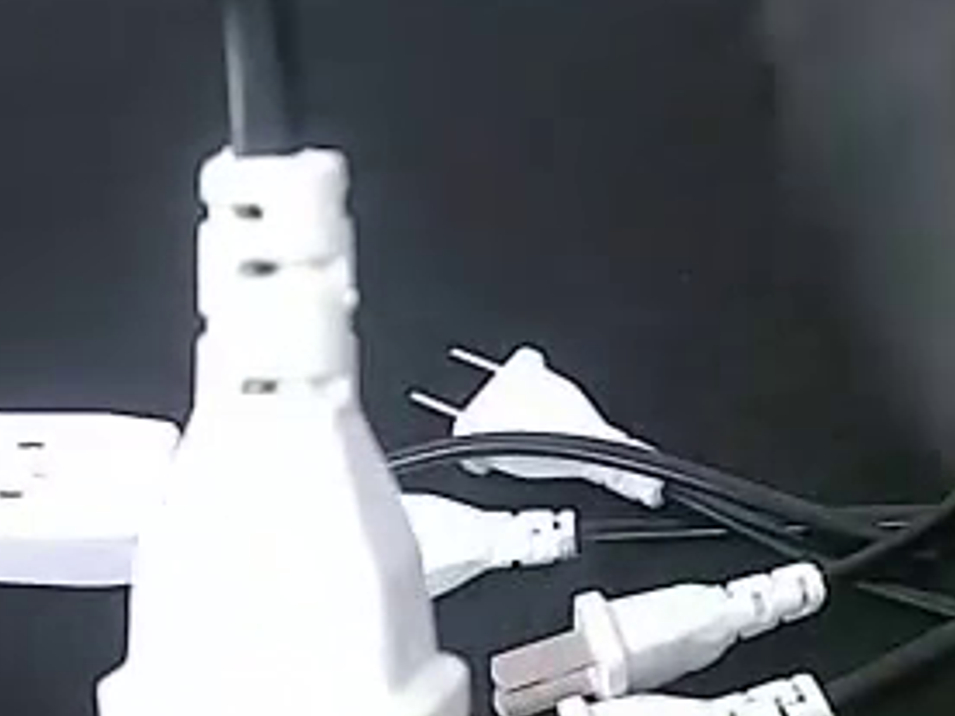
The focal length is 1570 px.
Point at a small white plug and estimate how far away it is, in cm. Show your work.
Location: (634, 645)
Opposite edges: (494, 670), (825, 595)
Apparent size = sqrt((825 - 494)^2 + (670 - 595)^2) = 339 px
Physical size: about 5.2 cm
Distance from the camera = focal length * physical size / apparent size = 1570 * 5.2 / 339 = 24.1 cm
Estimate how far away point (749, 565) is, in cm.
25.9
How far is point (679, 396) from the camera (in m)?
0.28
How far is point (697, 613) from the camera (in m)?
0.24
